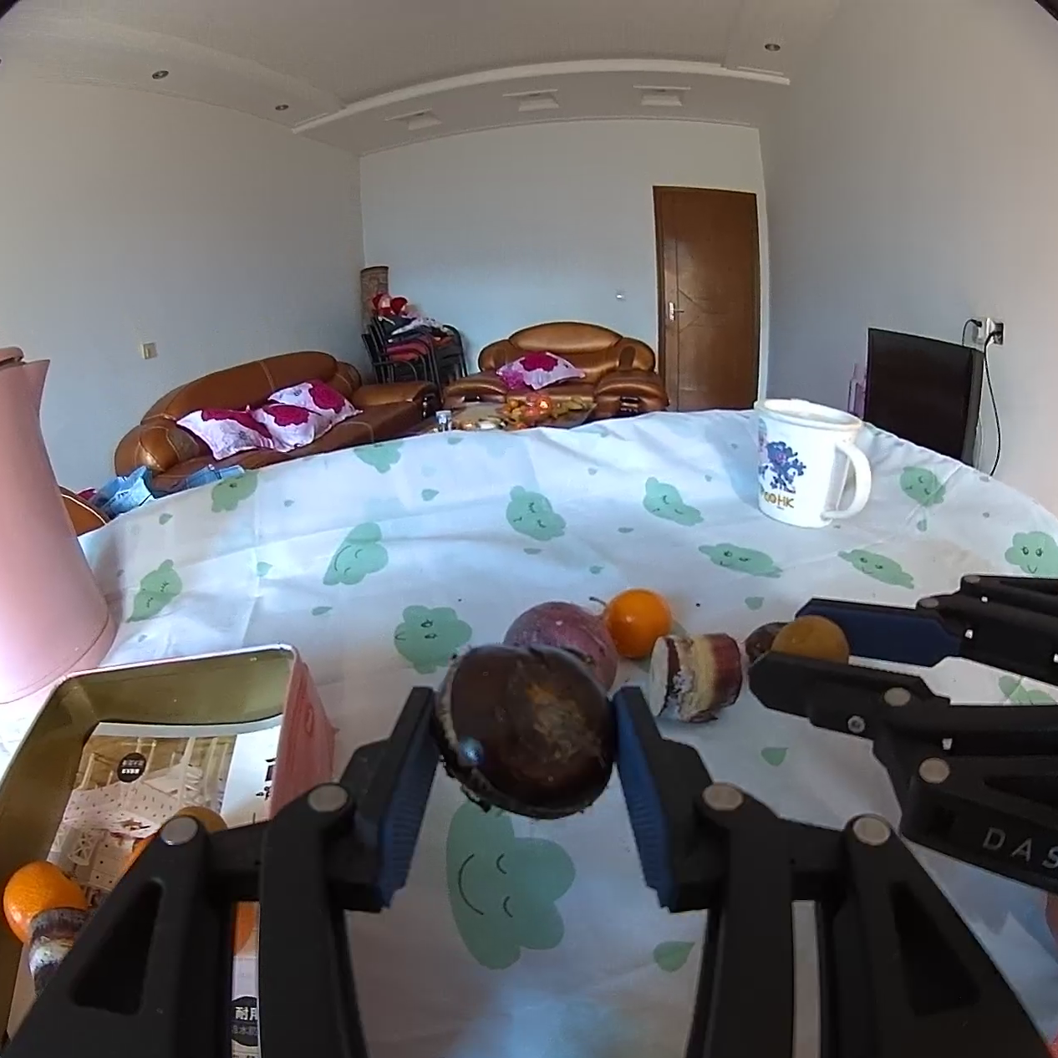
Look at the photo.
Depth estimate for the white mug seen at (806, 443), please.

356 mm

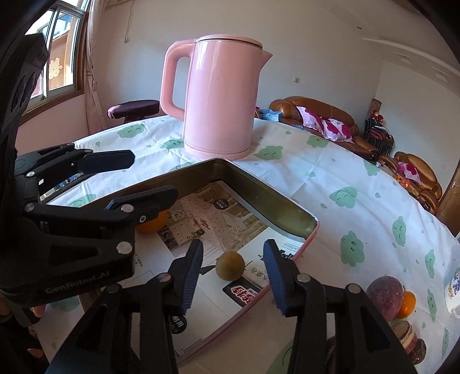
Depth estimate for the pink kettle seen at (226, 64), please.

221 mm

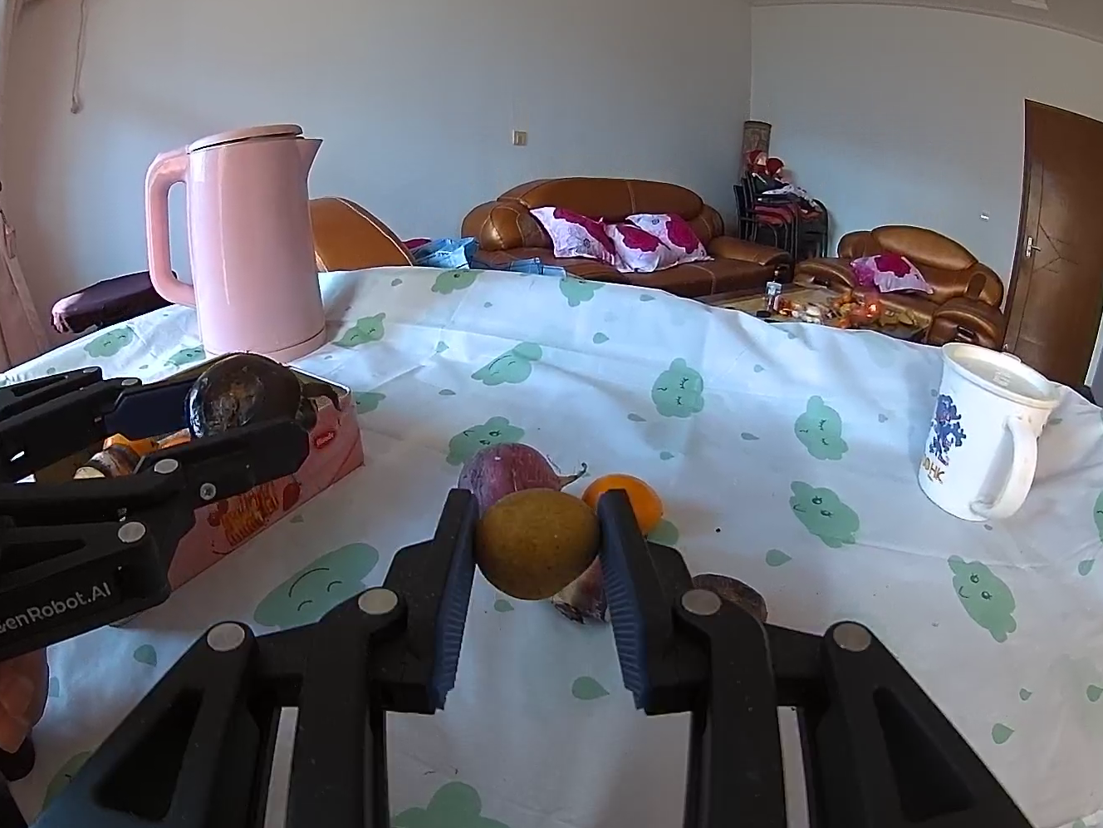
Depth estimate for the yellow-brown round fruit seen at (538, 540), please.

103 mm

